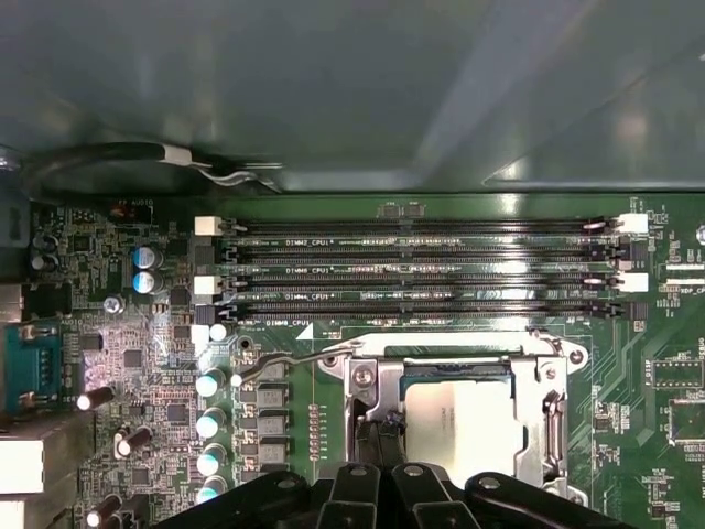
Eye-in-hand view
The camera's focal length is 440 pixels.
Question: I'm checking: the metal socket bracket at (369, 380) further than 16 inches from the camera? Yes or no?
Answer: No.

Question: Need to know the nearer one: pixel (537, 69) or the cpu at (474, 424).
Answer: Between pixel (537, 69) and the cpu at (474, 424), the one more in the foreground is pixel (537, 69).

Question: What's the distance between the metal socket bracket at (369, 380) and pixel (537, 69)?
Answer: Straight-line distance, the metal socket bracket at (369, 380) to pixel (537, 69): 5 inches.

Question: Depth estimate for pixel (476, 429), please.
Answer: From the look of it, pixel (476, 429) is 6 inches from the camera.

Question: Estimate how far from the lens pixel (57, 501) is.
Answer: From the lens, pixel (57, 501) is about 6 inches away.

Question: Who's farther from the camera here, pixel (355, 360) or pixel (203, 94)?
Answer: Measured from the camera, the farther of pixel (355, 360) and pixel (203, 94) is pixel (355, 360).

